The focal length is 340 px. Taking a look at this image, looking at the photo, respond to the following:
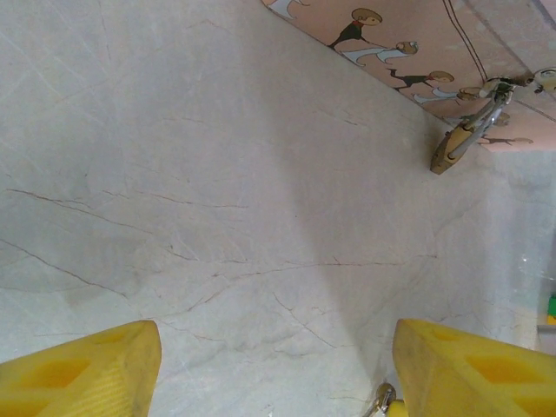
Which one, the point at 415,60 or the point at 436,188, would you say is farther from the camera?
the point at 436,188

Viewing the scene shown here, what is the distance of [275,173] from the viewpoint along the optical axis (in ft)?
0.549

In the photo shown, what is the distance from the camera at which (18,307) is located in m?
0.117

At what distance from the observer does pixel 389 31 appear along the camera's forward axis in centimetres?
14.9

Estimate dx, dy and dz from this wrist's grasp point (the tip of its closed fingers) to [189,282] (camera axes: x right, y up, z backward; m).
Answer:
(-0.037, 0.003, -0.057)

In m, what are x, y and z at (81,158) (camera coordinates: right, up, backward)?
(-0.069, 0.019, -0.122)

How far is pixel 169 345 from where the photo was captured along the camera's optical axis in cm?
14.8

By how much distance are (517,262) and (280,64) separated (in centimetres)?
30.7

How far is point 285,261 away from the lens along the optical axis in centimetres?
17.6

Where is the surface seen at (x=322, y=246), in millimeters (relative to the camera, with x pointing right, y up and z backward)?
(27, -20, -189)

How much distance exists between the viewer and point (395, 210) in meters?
0.219

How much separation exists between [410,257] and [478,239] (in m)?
0.089

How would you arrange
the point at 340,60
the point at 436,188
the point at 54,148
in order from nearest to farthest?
the point at 54,148 < the point at 340,60 < the point at 436,188

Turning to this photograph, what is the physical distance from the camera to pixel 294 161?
0.173m

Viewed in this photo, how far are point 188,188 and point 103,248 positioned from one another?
41mm

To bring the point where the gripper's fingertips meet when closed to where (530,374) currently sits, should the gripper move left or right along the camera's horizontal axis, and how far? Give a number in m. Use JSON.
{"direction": "right", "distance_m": 0.048}

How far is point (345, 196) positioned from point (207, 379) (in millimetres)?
118

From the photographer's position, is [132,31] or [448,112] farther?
[448,112]

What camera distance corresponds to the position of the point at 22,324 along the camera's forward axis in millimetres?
118

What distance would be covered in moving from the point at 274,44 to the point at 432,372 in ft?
0.479

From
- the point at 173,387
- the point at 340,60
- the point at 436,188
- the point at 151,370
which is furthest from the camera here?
the point at 436,188

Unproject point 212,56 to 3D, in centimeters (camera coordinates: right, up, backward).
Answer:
(-2.6, 6.5, -14.4)

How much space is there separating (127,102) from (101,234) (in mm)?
51

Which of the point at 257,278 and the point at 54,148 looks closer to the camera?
the point at 54,148

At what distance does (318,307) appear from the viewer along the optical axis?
0.630 ft

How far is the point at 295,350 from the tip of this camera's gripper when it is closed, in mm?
103

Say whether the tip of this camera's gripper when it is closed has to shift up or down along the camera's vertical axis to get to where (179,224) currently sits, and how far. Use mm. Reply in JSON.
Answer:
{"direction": "up", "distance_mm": 29}
